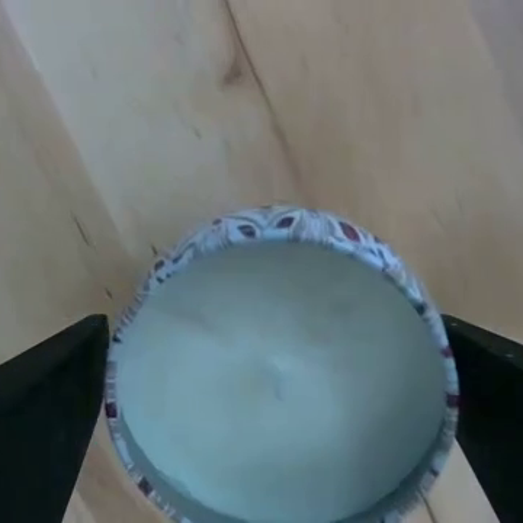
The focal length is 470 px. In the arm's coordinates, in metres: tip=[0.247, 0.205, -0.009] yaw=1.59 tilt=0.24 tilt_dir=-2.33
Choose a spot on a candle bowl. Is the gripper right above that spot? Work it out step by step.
Candle bowl: pixel (281, 385)
Going straight down, the gripper lands at: (280, 337)
Error right in the image ≈ 0.002 m
Error up in the image ≈ 0.000 m
Image right, in the arm's axes = (cos(yaw), sin(yaw)) = (cos(1.59), sin(1.59)) = (-0.019, 1.000)
Image up, in the arm's axes = (-sin(yaw), cos(yaw)) = (-1.000, -0.019)
Move = error right × image right + error up × image up = 0.002 × (-0.019, 1.000) + 0.000 × (-1.000, -0.019) = (0.000, 0.002) m
Goal = tip + move = (0.247, 0.205) + (0.000, 0.002) = (0.247, 0.207) m
Distance to move = √(0.000² + 0.002²) = 0.002 m
Lined up (within 0.02 m)? 0.002 < 0.02, so yes
